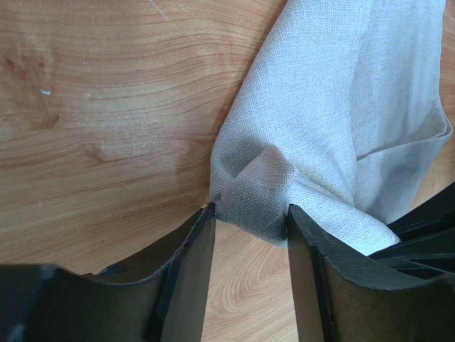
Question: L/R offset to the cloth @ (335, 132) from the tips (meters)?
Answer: Right by 0.056 metres.

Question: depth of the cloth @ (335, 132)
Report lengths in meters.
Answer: 0.205 metres.

